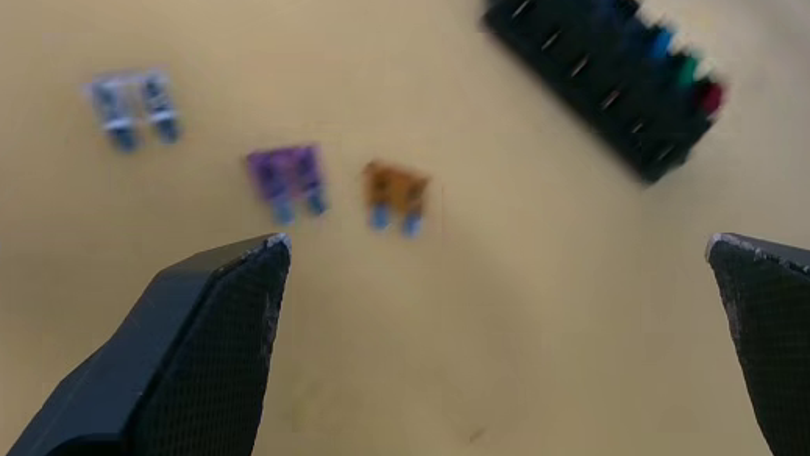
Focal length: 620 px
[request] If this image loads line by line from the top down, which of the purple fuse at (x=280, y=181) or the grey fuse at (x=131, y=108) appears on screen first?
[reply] the grey fuse
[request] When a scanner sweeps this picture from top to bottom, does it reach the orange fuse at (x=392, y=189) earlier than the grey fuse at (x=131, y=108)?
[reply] no
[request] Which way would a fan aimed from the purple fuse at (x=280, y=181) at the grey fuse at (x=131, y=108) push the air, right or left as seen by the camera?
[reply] left
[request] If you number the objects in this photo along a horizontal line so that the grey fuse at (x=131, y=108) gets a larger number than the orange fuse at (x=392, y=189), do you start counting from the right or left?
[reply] right
